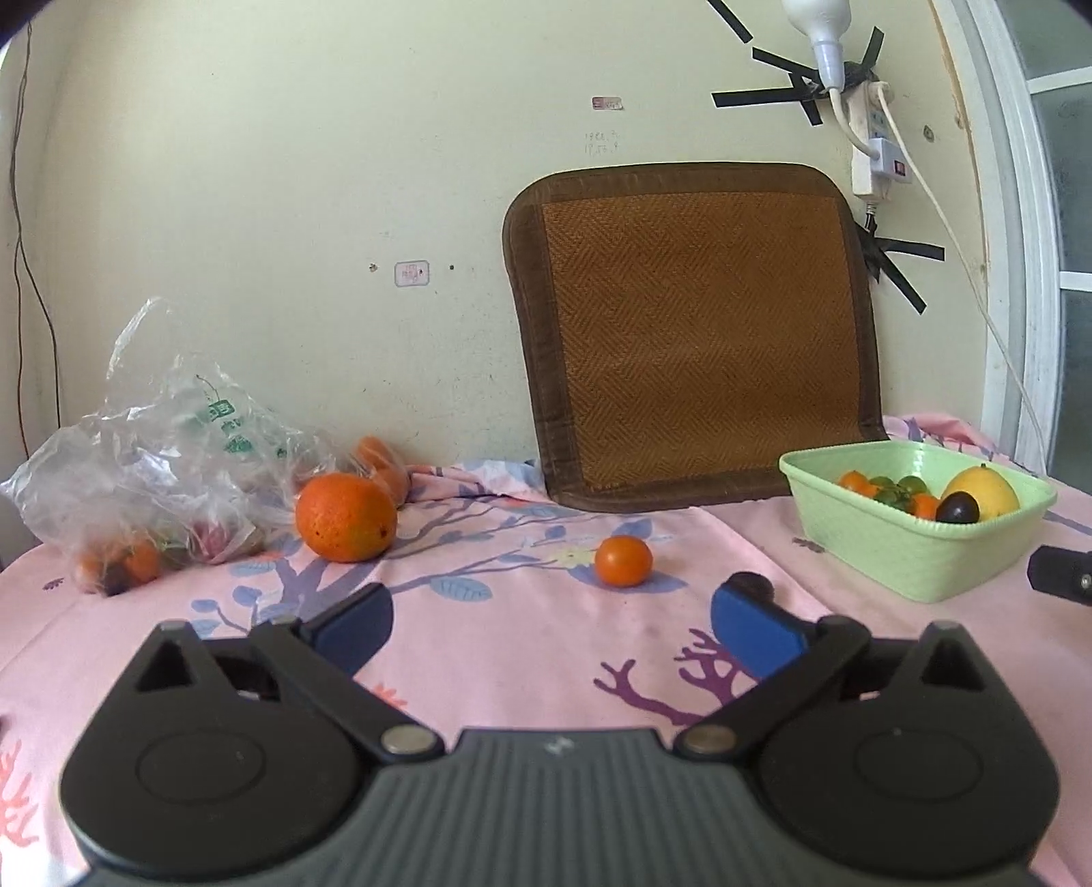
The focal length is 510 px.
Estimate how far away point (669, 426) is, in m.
0.496
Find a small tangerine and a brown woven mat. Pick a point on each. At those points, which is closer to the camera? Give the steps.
Small tangerine: pixel (623, 561), depth: about 27.9 cm
Brown woven mat: pixel (697, 328), depth: about 47.2 cm
Depths: 27.9 < 47.2
Closer to the camera: small tangerine
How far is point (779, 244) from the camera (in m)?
0.449
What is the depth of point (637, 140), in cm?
42.8
